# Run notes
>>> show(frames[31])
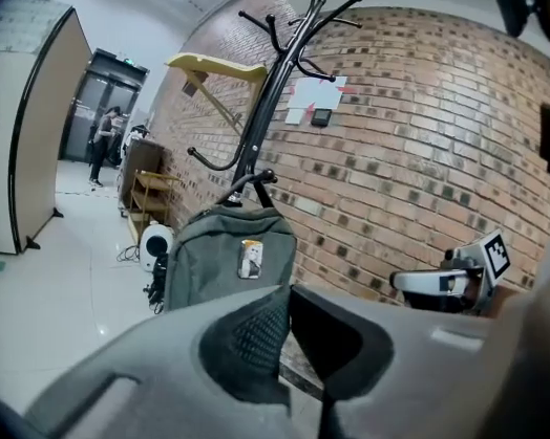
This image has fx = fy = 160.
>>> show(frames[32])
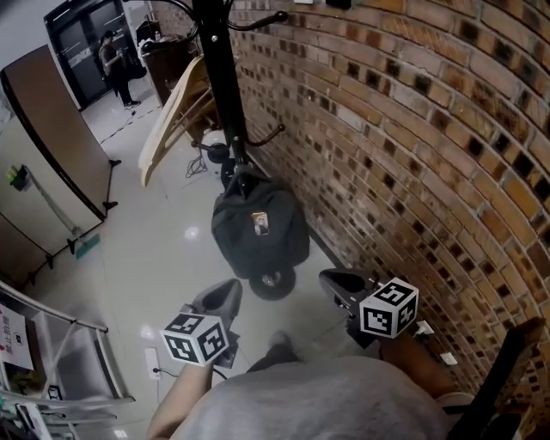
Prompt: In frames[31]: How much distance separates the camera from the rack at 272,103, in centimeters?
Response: Around 32.6 cm.

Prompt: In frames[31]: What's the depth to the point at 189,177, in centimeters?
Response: Around 138.8 cm.

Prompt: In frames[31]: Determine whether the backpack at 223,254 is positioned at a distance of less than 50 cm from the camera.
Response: Yes.

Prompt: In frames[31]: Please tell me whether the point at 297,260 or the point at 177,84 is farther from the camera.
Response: The point at 177,84.

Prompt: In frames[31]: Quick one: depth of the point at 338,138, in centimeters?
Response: Around 61.8 cm.

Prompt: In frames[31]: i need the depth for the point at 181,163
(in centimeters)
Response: Around 151.9 cm.

